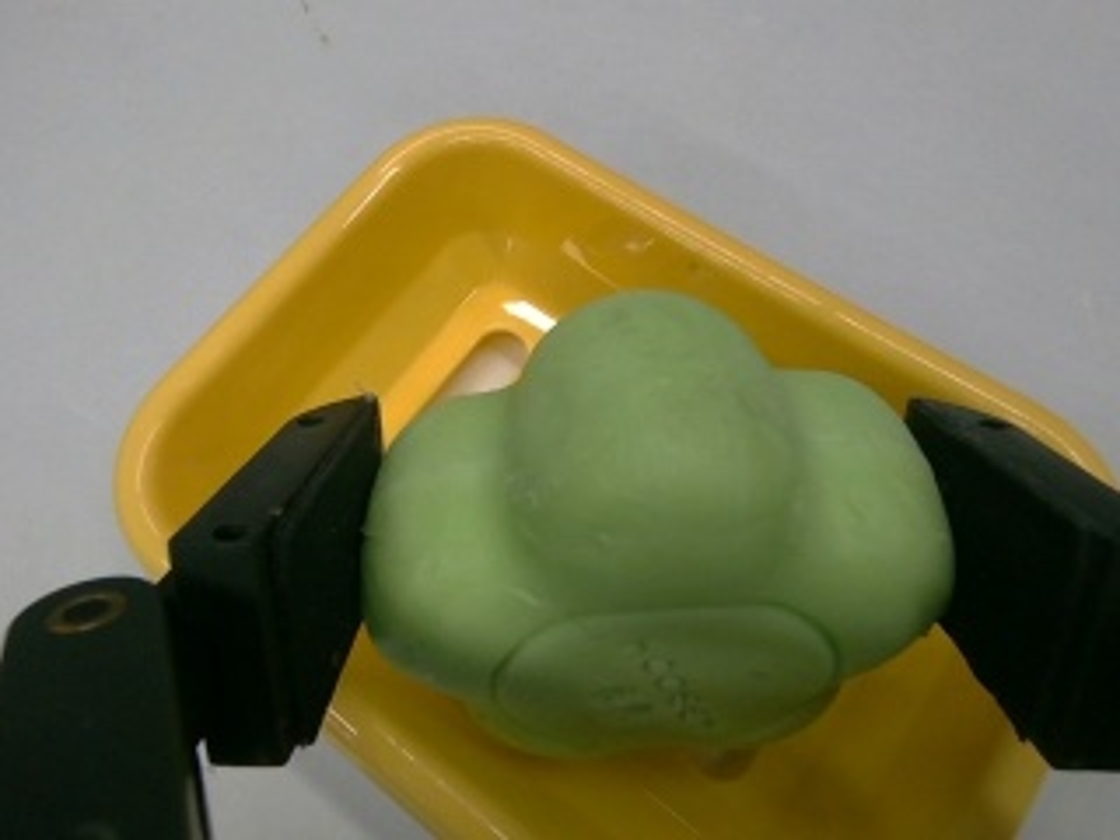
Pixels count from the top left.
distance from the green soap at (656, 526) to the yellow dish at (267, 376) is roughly 9cm
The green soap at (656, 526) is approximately 5cm in width.
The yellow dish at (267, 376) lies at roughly 13cm from the camera.
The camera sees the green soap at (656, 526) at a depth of 6cm.
